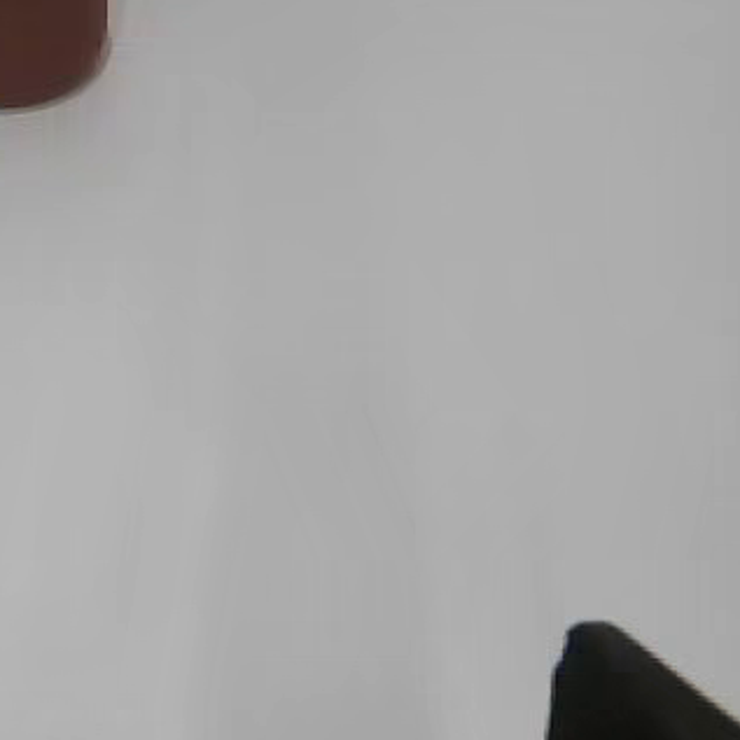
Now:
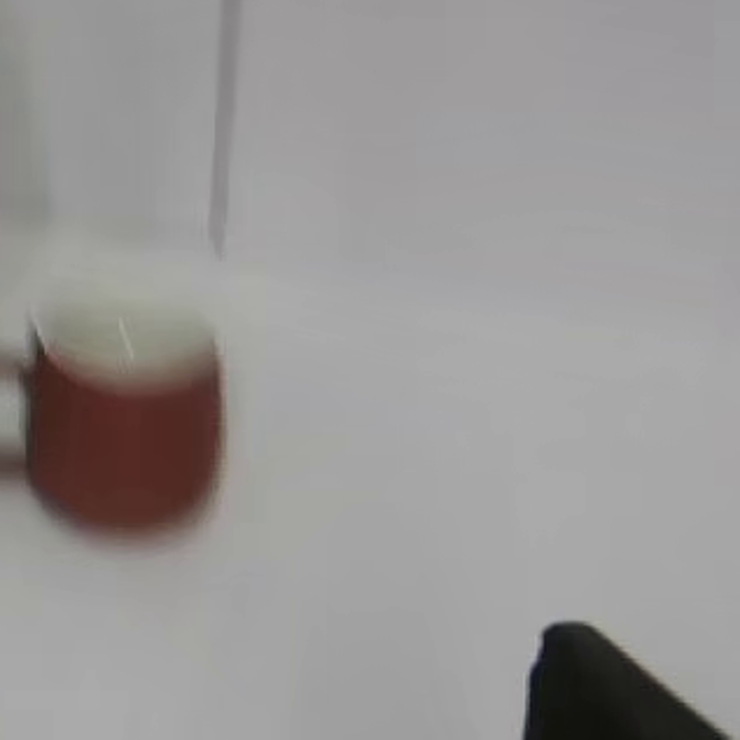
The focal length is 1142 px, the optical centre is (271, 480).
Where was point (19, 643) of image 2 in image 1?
out of view
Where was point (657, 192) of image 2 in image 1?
out of view
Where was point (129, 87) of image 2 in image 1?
out of view
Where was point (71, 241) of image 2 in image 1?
out of view
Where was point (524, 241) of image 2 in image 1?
out of view
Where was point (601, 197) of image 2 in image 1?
out of view
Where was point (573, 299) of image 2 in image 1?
out of view
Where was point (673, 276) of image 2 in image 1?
out of view
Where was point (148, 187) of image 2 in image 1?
out of view
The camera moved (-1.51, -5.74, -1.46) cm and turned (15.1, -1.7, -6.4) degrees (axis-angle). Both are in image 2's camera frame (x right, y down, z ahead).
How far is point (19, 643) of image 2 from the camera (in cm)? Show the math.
Match in image 1: out of view, so can't triangulate
Estimated depth ≈ 43.4 cm
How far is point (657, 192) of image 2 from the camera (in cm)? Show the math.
Match in image 1: out of view, so can't triangulate
Estimated depth ≈ 61.9 cm
